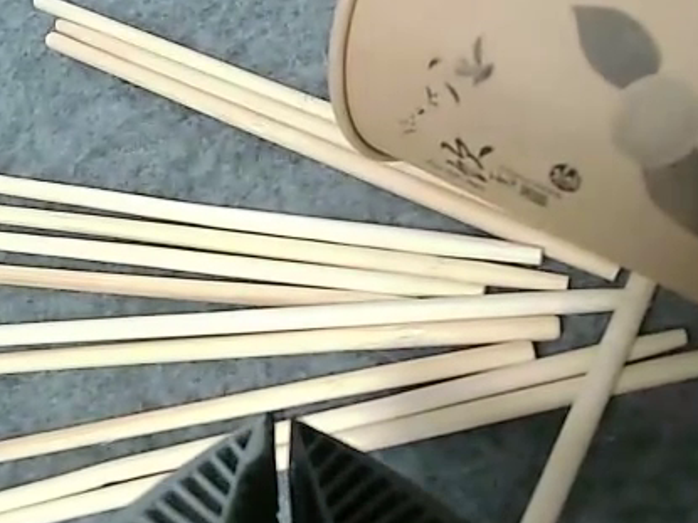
distance camera the chopstick fan located at 227,274
(Unit: cm) Round it. Leave out the unit.
19

Guess how far the point at 342,295 is from the lens. (Unit: cm) Round it. Leave out the unit.
18

I need to know which is nearer the camera, the point at 584,217 or the point at 2,189.
point at 584,217

Does the gap between the lens and the point at 512,501 exceed 7.2 cm? True or false?
True.

Is the point at 81,436 more remote from the camera than the point at 619,246? True or false?
True.

